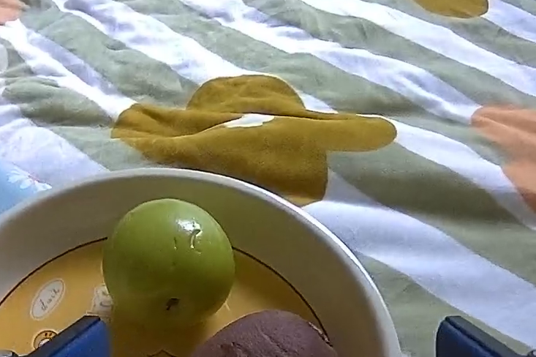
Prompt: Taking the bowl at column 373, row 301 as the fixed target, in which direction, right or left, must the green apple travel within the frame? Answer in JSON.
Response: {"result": "right"}

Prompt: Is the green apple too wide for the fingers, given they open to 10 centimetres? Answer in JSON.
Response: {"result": false}

